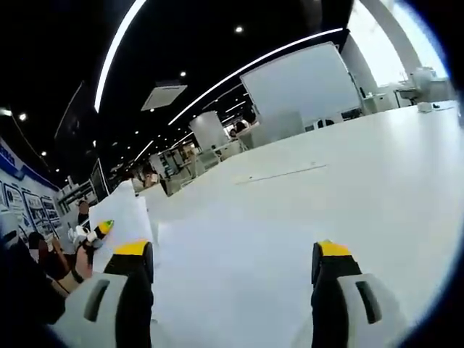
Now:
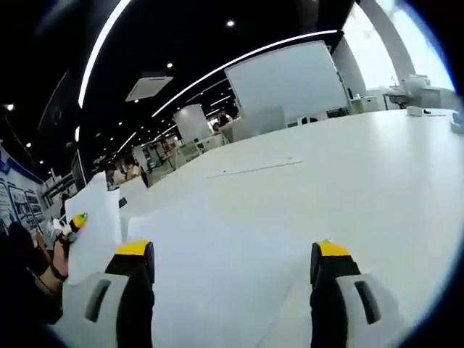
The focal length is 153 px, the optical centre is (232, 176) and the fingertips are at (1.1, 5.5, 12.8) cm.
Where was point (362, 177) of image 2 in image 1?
[378, 178]
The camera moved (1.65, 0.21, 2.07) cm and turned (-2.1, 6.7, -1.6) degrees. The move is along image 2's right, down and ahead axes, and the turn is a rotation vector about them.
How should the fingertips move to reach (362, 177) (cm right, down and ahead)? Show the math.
In image 1: (378, 178)
Lens distortion: too large to triangulate
Depth by eye: about 17.3 cm
Right of the camera: about 20.1 cm
Down from the camera: about 0.3 cm
From the fingertips = (right, down, depth) - fingertips = (20.1, 0.3, 17.3) - (1.1, 5.5, 12.8) = (19.0, -5.2, 4.5) cm
Between the fingers? no
